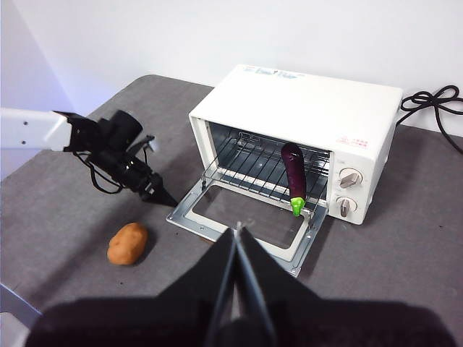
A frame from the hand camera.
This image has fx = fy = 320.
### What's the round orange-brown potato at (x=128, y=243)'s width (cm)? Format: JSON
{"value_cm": 6.6}

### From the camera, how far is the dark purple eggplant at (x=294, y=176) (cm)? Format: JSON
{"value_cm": 61.0}

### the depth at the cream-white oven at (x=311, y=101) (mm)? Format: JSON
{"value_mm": 627}

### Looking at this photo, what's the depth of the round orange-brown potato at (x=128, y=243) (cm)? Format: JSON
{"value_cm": 63.4}

